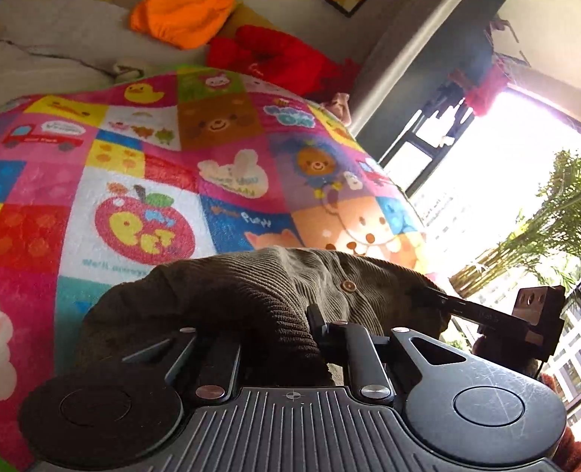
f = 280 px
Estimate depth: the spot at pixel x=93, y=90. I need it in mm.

approx. 557 mm

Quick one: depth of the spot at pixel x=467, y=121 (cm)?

approx. 229.7 cm

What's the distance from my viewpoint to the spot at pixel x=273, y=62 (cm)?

approx. 86.5 cm

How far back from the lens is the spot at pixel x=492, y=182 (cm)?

approx. 203.5 cm

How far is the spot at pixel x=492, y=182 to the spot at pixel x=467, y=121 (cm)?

approx. 74.7 cm

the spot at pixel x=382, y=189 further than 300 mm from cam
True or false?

true

